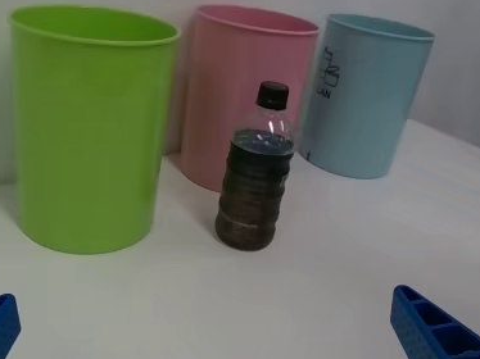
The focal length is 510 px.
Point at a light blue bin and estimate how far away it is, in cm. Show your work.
Position in the image: (363, 92)
Opposite edges: (312, 83), (410, 110)
Size in pixels = sqrt((410 - 312)^2 + (110 - 83)^2) = 102 px
Real size ≈ 14.4 cm
Distance from the camera = focal length * real size / size in pixels = 510 * 14.4 / 102 = 72.0 cm
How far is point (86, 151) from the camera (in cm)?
44.2
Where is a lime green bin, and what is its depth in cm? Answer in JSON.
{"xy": [90, 127], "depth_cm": 43.2}
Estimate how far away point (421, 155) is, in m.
0.825
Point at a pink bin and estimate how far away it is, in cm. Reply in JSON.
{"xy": [238, 92], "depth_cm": 57.3}
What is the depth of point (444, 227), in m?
0.616
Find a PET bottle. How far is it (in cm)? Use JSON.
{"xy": [254, 172], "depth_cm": 48.3}
